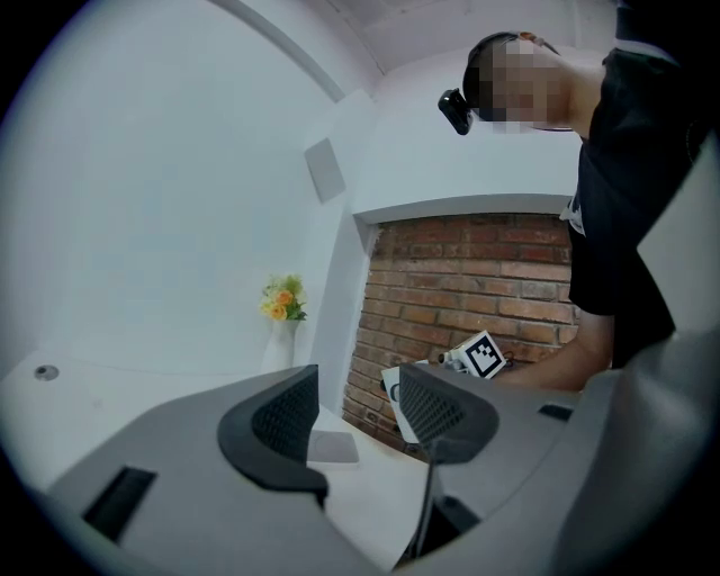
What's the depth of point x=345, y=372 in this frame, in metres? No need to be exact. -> 0.63 m from the camera.
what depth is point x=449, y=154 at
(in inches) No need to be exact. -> The camera is 17 in from point x=449, y=154.
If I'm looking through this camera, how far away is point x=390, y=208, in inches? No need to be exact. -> That's 21 in.
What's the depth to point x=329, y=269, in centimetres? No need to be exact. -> Looks like 55 cm.
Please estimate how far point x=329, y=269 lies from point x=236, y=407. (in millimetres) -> Best guess: 522 mm.
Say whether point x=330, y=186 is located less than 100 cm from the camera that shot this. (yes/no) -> yes
